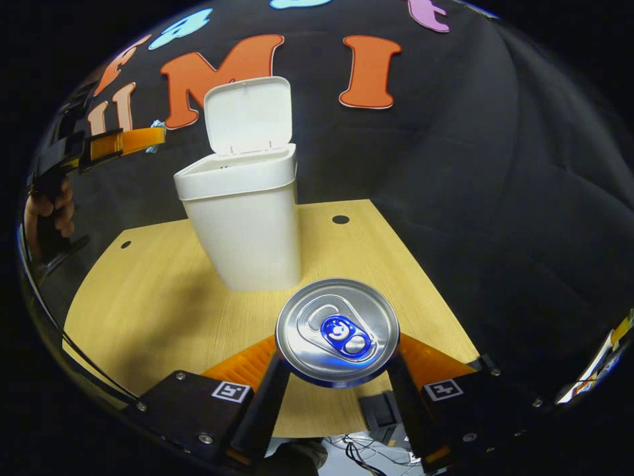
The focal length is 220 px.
quick q: the bin seen at (245, 222) farther from cam than the pop can seen at (337, 341)? Yes or no?
Answer: Yes.
Please give distance of the bench seen at (157, 310) from the pop can seen at (337, 341). I need it in inches.
Answer: Straight line: 19.7 in.
Which is nearer to the camera, would you say: the surface at (497, 262) or the bench seen at (157, 310)?
Answer: That would be the bench seen at (157, 310).
Which of the surface at (492, 288) and the surface at (436, 92) is at the front, depth-wise?
Answer: Closer: the surface at (436, 92)
depth of the surface at (285, 360)
I need it in inches.
Answer: Its depth is about 3.7 in.
does the surface at (450, 241) sit further than 35 in away from the lens
Yes or no?
Answer: No.
Which of the two, the surface at (499, 324) or the surface at (512, 191), is further from the camera?
Answer: The more distant is the surface at (499, 324).
